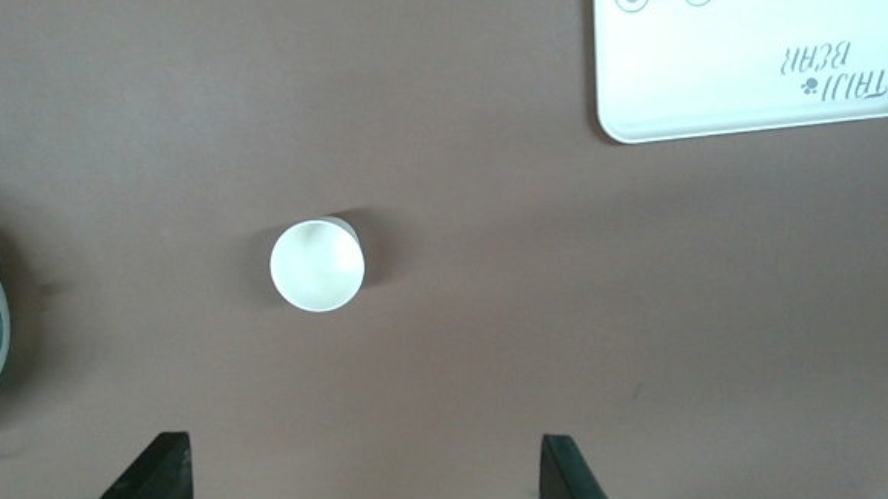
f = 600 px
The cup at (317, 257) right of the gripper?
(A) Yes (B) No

B

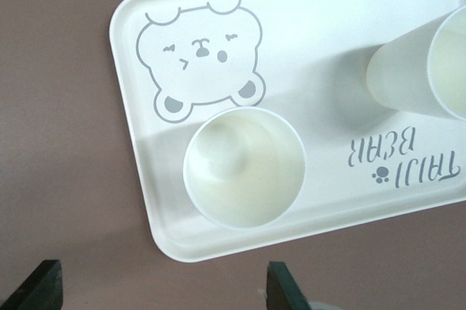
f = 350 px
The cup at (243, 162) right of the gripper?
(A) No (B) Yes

B

